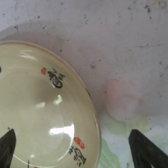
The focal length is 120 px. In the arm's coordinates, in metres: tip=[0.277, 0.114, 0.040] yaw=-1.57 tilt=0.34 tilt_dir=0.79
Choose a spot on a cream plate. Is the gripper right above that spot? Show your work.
Cream plate: pixel (27, 104)
Going straight down, the gripper lands at: (75, 122)
Error right in the image ≈ -0.055 m
Error up in the image ≈ 0.009 m
Image right, in the arm's axes = (cos(yaw), sin(yaw)) = (cos(-1.57), sin(-1.57)) = (0.001, -1.000)
Image up, in the arm's axes = (-sin(yaw), cos(yaw)) = (1.000, 0.001)
Move = error right × image right + error up × image up = -0.055 × (0.001, -1.000) + 0.009 × (1.000, 0.001) = (0.009, 0.055) m
New position = tip + move = (0.277, 0.114) + (0.009, 0.055) = (0.286, 0.169) m
Distance to move = √(0.009² + 0.055²) = 0.056 m
Lined up (within 0.02 m)? 0.056 ≥ 0.02, so no
